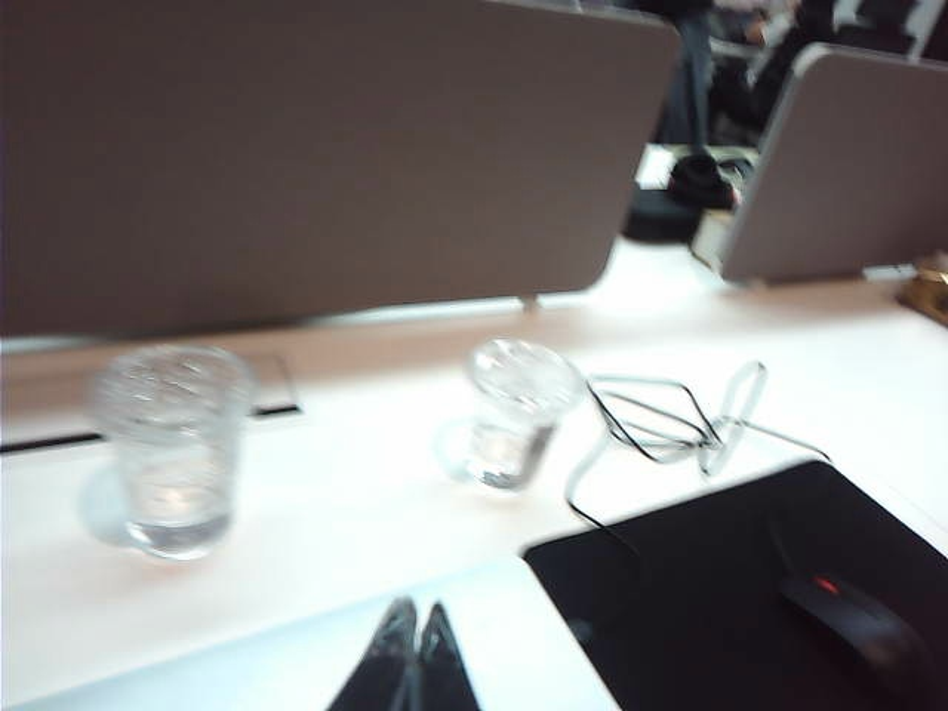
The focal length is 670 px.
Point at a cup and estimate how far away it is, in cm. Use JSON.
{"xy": [169, 403], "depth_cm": 41.1}
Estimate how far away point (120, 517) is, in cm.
47.9
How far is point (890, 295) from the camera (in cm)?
111.9
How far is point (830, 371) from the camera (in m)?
0.856
